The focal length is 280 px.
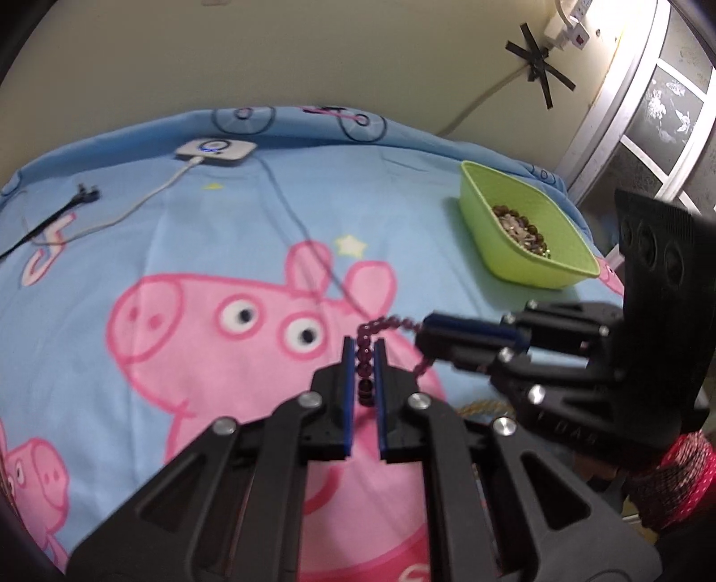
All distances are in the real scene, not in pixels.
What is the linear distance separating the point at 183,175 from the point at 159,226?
82 mm

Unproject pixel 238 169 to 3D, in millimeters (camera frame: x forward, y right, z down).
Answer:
(260, -134, -124)

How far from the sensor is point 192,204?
21.3 cm

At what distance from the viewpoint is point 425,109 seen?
14.00 inches

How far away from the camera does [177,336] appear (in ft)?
0.472

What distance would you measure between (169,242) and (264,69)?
0.792 ft

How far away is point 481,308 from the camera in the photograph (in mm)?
220

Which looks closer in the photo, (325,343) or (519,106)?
(325,343)

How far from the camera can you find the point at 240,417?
0.128 metres

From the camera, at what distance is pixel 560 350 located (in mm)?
127

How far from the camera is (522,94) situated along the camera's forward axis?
0.350 meters

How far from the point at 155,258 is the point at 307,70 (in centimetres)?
28.2

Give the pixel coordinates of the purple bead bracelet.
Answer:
(364, 353)

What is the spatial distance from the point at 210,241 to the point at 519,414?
0.229m

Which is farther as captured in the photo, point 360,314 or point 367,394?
point 360,314

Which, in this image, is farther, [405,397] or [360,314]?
[360,314]

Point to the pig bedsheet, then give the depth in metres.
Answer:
(178, 250), 0.180 metres

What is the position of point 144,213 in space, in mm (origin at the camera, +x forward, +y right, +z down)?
(193, -204, -66)

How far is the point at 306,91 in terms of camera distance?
0.953ft
